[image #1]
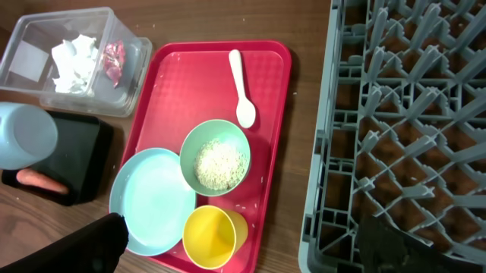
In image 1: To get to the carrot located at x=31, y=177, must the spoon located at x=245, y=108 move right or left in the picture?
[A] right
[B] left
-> [B]
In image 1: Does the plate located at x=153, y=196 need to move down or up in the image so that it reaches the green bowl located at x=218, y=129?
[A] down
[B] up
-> [B]
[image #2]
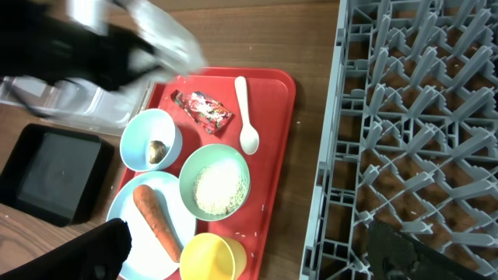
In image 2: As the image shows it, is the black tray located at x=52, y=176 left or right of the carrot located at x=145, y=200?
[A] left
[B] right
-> [A]
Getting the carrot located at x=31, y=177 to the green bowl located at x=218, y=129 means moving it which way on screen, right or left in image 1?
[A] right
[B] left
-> [A]
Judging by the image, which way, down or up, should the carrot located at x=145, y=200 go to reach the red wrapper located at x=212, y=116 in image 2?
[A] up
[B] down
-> [A]
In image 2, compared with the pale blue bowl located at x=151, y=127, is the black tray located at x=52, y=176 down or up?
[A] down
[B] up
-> [A]
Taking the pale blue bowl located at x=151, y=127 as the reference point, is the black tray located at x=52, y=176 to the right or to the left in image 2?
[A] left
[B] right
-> [A]
